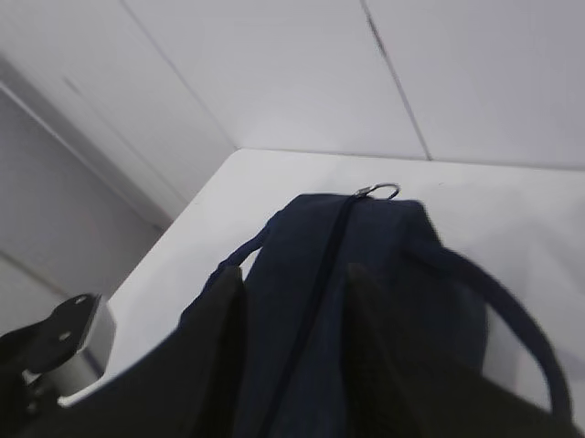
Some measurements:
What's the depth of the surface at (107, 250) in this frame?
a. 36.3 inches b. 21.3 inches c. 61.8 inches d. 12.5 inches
c. 61.8 inches
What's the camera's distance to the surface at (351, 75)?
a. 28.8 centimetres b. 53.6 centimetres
b. 53.6 centimetres
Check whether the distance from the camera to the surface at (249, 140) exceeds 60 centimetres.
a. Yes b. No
a. Yes
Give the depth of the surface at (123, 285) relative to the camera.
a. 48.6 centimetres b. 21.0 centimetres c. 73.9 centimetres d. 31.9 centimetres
c. 73.9 centimetres
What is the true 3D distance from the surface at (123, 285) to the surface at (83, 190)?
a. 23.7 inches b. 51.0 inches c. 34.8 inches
c. 34.8 inches
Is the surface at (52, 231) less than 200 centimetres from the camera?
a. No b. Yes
b. Yes
